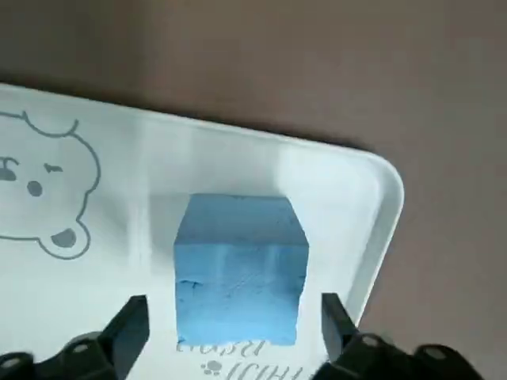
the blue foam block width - 6.8 cm
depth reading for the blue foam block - 15.8 cm
